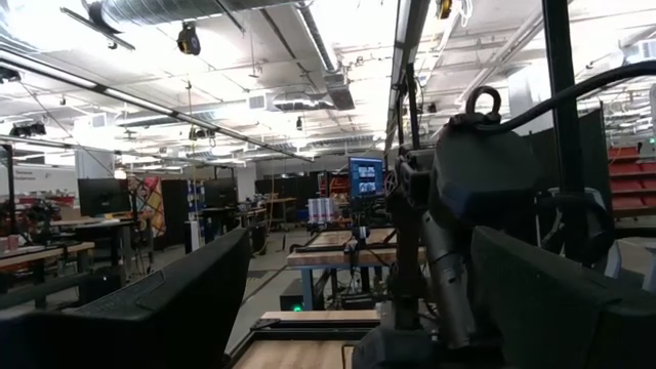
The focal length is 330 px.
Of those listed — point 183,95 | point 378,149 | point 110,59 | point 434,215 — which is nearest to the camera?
point 434,215

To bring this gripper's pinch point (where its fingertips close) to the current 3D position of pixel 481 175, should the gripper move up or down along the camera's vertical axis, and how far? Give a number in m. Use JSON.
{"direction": "up", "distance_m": 0.026}

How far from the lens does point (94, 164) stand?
5153 millimetres

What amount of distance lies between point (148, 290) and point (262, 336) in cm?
80.9

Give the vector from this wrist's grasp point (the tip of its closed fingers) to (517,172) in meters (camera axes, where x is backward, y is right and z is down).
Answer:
(-0.091, 0.104, -0.028)

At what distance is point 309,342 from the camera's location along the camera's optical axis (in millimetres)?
748

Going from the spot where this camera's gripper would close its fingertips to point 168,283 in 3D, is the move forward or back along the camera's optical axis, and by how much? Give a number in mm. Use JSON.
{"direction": "back", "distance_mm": 42}

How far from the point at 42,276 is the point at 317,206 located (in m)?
3.014

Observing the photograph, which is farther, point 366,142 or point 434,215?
point 366,142

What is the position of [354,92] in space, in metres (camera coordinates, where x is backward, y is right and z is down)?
(-5.094, 0.364, -1.447)

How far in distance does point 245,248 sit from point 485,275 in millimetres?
72

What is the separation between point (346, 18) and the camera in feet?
11.186

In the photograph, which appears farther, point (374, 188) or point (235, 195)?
point (235, 195)

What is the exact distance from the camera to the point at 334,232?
7.803ft

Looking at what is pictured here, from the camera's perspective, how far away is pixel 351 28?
3.573 meters

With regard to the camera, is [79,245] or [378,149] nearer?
[79,245]

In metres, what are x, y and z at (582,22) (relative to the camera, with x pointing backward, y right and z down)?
(-3.350, 2.576, -1.685)

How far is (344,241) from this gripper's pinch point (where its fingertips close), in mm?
1910

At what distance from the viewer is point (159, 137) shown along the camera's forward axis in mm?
5498

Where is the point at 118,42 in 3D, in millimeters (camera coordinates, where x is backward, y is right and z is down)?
(-3153, -2035, -1388)

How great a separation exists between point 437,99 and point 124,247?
187.98 inches

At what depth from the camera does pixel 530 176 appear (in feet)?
0.660

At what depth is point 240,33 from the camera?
3686 millimetres

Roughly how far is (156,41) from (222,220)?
2.729 m

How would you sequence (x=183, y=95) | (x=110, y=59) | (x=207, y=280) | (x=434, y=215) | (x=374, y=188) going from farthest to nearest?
(x=183, y=95) → (x=110, y=59) → (x=374, y=188) → (x=434, y=215) → (x=207, y=280)

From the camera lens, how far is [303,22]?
3.192 meters

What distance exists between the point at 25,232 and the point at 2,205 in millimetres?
354
